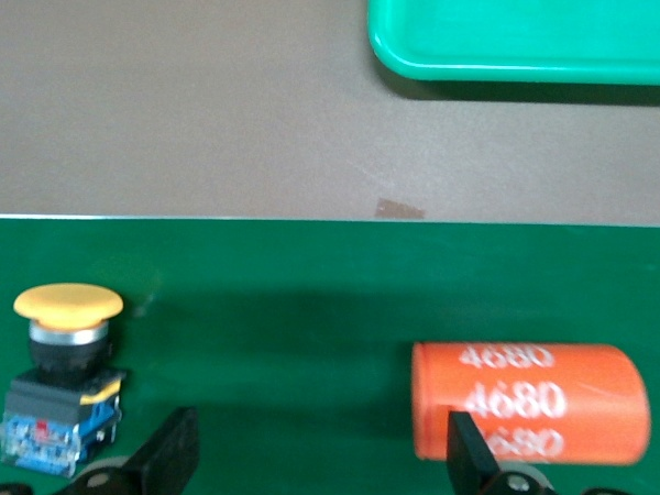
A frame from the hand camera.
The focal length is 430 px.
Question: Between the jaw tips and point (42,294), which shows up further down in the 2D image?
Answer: The jaw tips

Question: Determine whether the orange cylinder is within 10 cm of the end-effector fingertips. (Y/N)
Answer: Y

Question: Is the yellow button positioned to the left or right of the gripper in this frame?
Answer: Left

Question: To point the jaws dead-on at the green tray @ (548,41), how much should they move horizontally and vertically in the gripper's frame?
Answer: 12.3 cm right, 17.9 cm up

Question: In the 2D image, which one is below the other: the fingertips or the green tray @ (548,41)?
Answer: The fingertips

